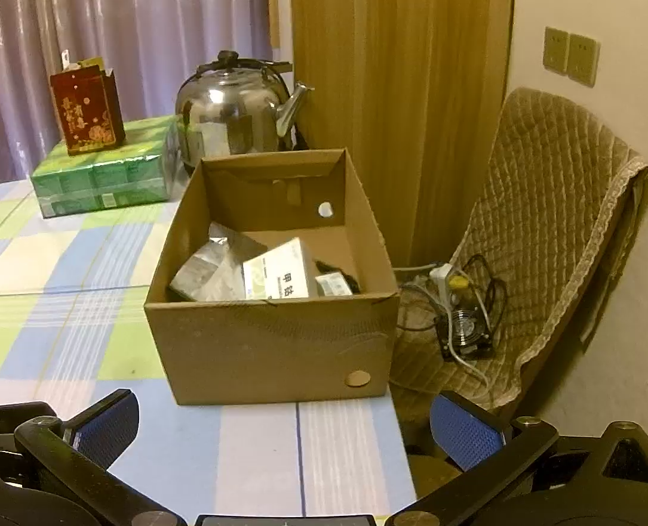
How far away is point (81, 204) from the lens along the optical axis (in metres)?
0.738

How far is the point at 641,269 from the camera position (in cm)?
60.2

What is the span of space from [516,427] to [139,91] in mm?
1855

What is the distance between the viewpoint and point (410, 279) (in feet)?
3.532

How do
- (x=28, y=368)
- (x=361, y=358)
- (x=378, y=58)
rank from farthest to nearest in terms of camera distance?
(x=378, y=58), (x=28, y=368), (x=361, y=358)

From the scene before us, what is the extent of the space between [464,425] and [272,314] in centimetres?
26.2

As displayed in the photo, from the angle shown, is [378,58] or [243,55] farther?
[243,55]

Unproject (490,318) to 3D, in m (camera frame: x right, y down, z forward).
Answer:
(0.371, 0.118, 0.944)

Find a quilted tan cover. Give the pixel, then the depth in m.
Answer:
(549, 232), 0.747 m

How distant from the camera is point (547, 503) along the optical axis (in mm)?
57

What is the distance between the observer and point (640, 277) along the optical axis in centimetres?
60.4

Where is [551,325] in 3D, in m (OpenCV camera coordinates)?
(0.407, 0.105, 0.719)

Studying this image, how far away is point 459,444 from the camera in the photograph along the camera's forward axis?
0.349 ft

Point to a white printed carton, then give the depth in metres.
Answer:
(278, 277), 0.442 metres

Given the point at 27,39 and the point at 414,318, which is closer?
the point at 414,318

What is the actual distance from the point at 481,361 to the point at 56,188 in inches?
35.97

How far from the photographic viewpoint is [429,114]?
0.972 metres

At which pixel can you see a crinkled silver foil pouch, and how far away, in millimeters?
(206, 271), 440 millimeters

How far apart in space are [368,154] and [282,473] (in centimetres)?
79.4

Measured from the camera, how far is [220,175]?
0.625 m
